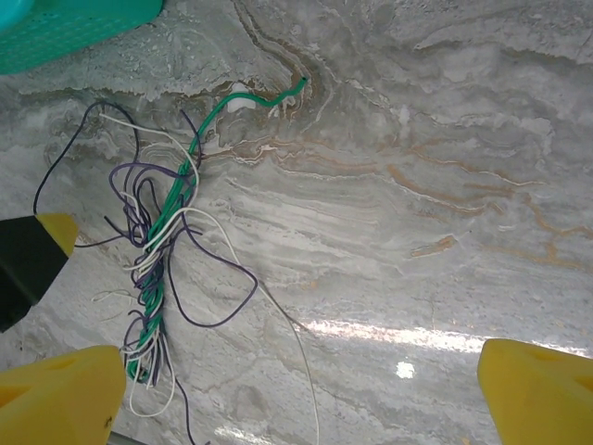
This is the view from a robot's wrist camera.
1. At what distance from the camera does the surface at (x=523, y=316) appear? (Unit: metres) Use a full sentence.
Relative to the camera, the surface at (x=523, y=316) sits at a depth of 0.179 m.
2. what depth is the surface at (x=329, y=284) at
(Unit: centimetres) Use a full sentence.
The camera sees the surface at (x=329, y=284) at a depth of 22.4 cm.
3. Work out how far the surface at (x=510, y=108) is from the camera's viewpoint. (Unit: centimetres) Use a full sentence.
The surface at (x=510, y=108) appears at a camera distance of 16.7 cm.
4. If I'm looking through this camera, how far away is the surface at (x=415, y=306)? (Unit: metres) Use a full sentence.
The depth of the surface at (x=415, y=306) is 0.202 m.
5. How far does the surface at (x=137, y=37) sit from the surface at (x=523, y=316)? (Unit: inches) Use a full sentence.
As the crow flies, the surface at (x=523, y=316) to the surface at (x=137, y=37) is 11.9 in.
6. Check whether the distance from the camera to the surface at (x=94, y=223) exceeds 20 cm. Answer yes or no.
Yes
